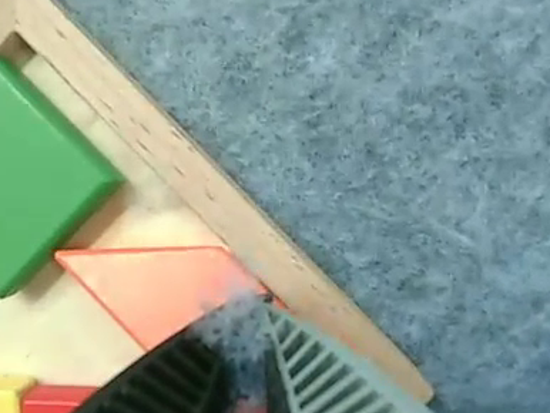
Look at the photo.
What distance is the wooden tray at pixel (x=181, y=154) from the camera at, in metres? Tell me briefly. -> It's about 0.128 m away.
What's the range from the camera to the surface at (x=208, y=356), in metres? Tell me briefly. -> The depth is 0.108 m.
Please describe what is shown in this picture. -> A gripper with dark, ribbed fingers is positioned over a wooden tray holding colourful flat pieces, which rests on a mottled blue surface.
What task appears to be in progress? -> Handling coloured pieces in a wooden tray
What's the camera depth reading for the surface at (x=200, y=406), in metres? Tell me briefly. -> Looks like 0.096 m.
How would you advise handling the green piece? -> Grasp it gently by its opposite edges and lift it straight up so that it clears the frame.
